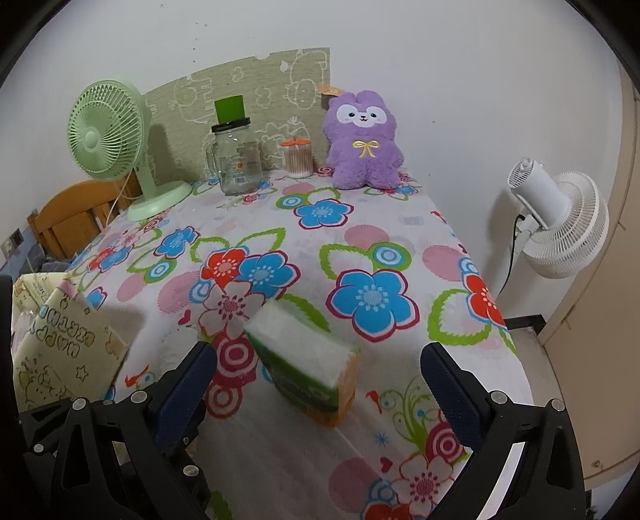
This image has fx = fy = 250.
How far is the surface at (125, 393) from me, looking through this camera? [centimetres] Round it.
The depth is 14 centimetres.

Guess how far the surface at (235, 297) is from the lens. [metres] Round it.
Maybe 0.22 metres.

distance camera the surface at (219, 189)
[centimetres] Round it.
The depth is 46 centimetres.

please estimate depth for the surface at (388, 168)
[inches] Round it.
Estimated at 15 inches.

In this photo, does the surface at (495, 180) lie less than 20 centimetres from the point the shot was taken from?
no

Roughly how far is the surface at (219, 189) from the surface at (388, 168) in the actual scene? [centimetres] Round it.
They're about 34 centimetres apart.

